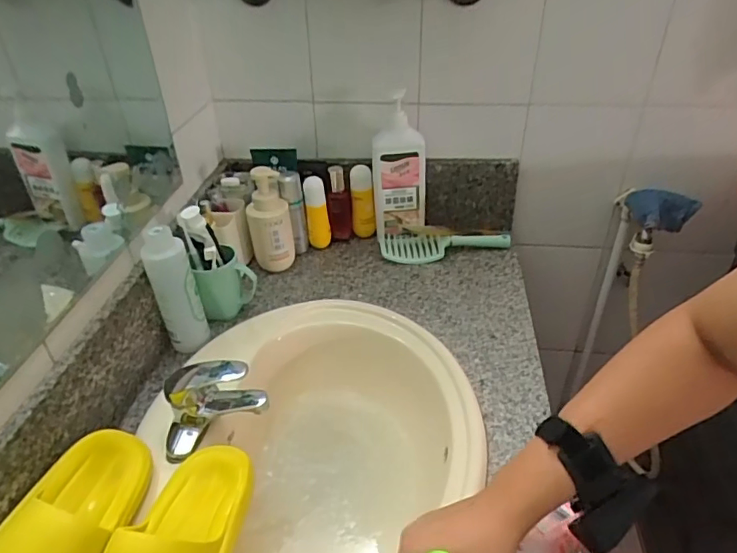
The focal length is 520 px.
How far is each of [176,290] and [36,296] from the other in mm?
213

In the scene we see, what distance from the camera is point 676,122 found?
0.920m

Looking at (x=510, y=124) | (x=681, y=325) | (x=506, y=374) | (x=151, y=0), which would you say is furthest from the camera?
(x=510, y=124)

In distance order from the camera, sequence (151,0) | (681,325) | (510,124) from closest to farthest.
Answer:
(681,325), (151,0), (510,124)

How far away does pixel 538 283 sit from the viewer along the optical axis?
3.821 feet

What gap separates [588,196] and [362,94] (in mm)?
502

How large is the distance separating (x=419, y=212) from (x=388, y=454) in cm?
46.1

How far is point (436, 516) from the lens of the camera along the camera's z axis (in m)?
0.424

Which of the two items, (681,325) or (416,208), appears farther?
(416,208)

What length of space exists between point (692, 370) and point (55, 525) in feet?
1.809

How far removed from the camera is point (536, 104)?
0.935 meters

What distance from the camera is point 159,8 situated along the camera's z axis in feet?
2.795

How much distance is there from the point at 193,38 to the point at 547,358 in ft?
3.326

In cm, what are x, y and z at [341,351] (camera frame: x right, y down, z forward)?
(-4.5, 12.4, 86.4)

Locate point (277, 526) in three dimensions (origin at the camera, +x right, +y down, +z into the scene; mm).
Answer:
(-121, 333, 699)

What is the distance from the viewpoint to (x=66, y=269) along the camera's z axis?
94.9cm

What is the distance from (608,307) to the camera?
1.158 meters

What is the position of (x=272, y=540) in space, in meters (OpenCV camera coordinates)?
(-0.125, 0.345, 0.684)

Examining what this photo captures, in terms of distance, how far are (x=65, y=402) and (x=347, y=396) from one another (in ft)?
1.337

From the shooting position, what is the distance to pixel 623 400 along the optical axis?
409 millimetres

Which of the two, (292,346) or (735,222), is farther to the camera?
(735,222)

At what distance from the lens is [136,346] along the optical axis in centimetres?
75.0
